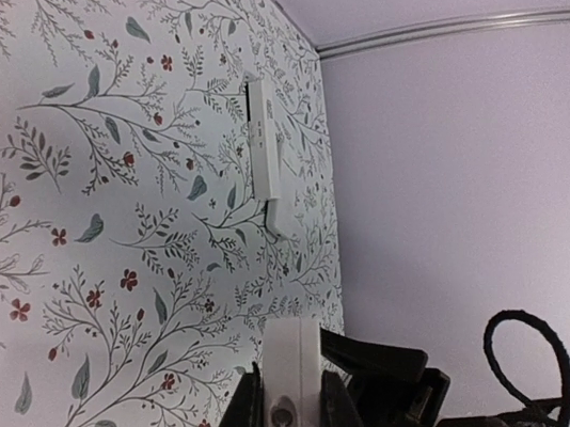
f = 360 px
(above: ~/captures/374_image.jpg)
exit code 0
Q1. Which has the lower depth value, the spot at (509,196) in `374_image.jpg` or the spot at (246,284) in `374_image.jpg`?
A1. It's the spot at (246,284) in `374_image.jpg`.

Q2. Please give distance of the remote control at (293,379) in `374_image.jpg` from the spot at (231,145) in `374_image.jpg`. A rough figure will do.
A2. About 0.35 meters, straight-line.

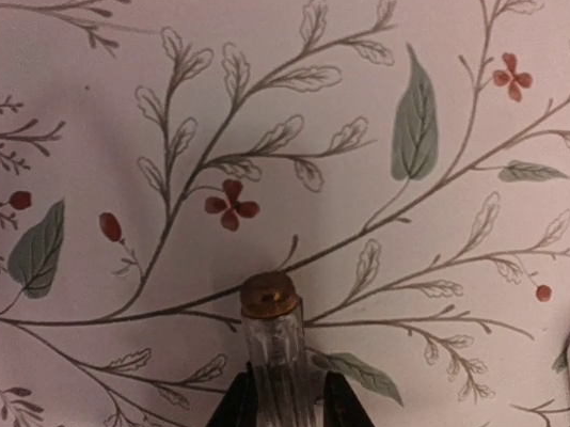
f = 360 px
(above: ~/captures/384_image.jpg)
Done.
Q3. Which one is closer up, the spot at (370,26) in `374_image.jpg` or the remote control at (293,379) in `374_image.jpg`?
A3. The remote control at (293,379) in `374_image.jpg`, it seems.

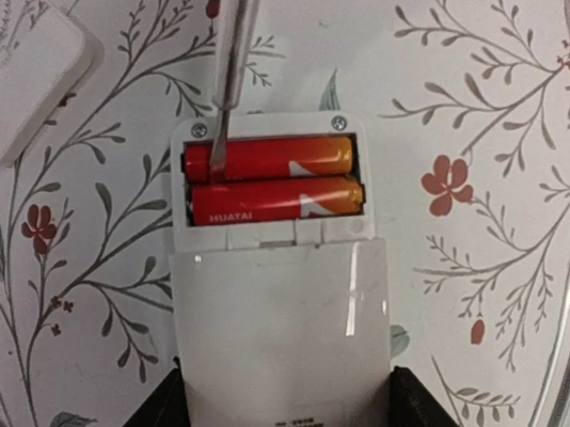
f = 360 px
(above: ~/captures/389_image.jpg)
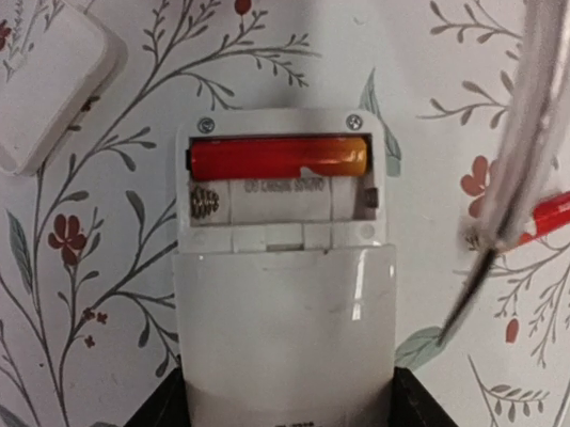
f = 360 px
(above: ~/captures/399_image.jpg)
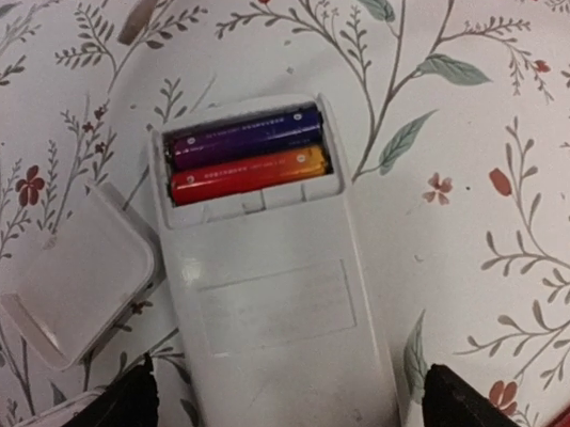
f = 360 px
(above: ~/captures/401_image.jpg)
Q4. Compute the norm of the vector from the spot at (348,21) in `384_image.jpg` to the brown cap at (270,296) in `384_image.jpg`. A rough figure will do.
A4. It's about 0.07 meters.

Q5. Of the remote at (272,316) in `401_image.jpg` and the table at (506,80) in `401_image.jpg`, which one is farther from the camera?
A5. That would be the table.

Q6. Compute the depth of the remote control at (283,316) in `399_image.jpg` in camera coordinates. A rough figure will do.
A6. Around 0.08 meters.

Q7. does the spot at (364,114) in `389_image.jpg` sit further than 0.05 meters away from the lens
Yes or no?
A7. yes

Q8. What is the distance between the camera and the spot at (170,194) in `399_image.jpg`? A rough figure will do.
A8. Close to 0.10 meters.

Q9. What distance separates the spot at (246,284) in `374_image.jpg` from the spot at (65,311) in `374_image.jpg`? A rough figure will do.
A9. It's about 0.23 meters.

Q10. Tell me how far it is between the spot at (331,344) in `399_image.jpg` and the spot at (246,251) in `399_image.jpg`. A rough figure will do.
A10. roughly 0.03 meters

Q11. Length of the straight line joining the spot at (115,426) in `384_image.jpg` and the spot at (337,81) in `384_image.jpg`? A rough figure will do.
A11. 0.12 meters

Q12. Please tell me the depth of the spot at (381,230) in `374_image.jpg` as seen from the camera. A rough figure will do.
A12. About 0.77 meters.

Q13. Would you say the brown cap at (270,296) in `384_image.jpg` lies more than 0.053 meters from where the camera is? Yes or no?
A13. yes

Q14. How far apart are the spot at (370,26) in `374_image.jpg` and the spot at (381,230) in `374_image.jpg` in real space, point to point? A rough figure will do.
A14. The distance is about 0.45 meters.

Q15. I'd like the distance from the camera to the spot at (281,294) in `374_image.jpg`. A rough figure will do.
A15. Estimated at 0.48 meters.

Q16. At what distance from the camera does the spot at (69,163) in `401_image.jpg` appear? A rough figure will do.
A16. Somewhere near 0.11 meters.

